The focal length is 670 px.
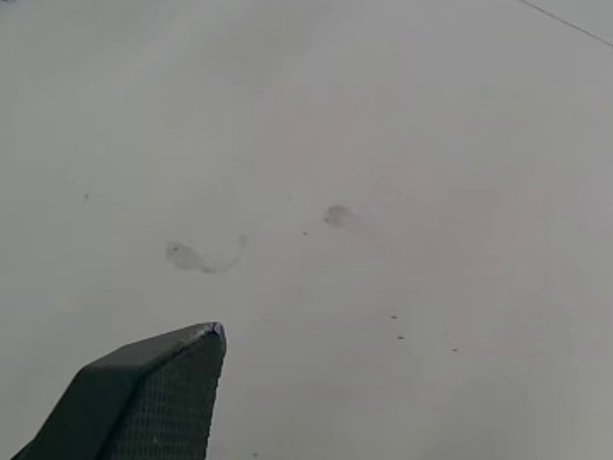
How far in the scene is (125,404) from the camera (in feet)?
0.231

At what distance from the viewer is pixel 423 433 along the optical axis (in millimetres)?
185

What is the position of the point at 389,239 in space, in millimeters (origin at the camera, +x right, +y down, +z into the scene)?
(29, 3, 233)

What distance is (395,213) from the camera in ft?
0.785

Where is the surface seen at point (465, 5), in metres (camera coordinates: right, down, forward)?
(0.073, -0.102, 0.307)

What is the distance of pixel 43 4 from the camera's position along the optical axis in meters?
0.294

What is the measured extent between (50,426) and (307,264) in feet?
0.522

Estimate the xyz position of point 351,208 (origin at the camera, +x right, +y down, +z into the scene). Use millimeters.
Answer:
(16, -7, 240)

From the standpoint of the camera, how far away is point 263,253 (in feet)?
0.749

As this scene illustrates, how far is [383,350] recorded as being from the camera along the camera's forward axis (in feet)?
0.673

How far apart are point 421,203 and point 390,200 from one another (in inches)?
0.44

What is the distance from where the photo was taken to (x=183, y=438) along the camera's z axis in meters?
0.084

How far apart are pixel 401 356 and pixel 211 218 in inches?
3.19

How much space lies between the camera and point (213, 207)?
239 mm

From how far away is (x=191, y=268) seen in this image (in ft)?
0.735
